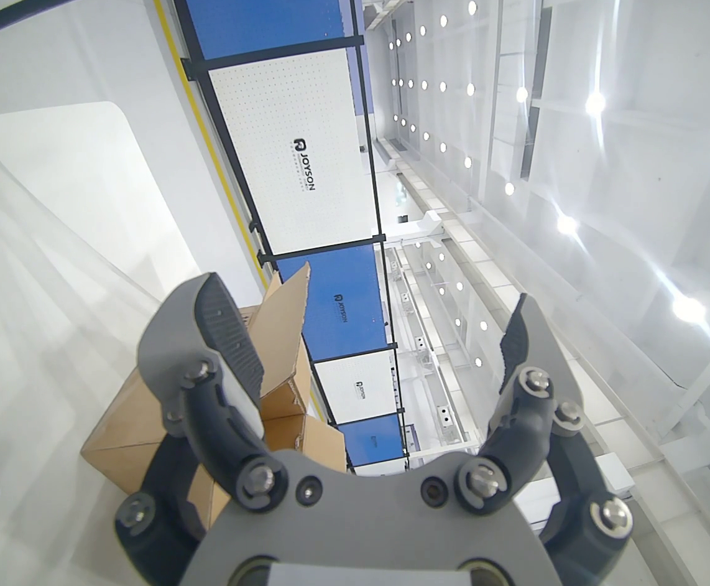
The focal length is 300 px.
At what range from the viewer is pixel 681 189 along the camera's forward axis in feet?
10.15

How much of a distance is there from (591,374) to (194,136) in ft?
23.18

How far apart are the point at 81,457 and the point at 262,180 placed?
2398 millimetres

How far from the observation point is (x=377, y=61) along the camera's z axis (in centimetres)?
835.6

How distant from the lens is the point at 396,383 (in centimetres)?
417.9

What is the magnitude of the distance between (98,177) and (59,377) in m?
0.27

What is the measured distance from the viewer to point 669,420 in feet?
13.16

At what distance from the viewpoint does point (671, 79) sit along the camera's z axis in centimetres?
276.2

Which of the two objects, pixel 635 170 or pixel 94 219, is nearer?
pixel 94 219

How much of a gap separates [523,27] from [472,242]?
453.3 centimetres

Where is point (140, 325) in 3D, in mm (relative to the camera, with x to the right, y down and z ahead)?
(-321, 48, 452)

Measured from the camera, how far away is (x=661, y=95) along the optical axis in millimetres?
2940

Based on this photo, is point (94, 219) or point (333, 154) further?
point (333, 154)

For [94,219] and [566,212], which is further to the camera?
[566,212]

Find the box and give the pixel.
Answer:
[278,364]

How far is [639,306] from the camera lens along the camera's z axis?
13.482 feet

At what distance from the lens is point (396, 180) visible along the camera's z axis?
9002 mm

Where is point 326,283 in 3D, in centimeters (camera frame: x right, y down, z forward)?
(-28.9, -9.9, 307.2)
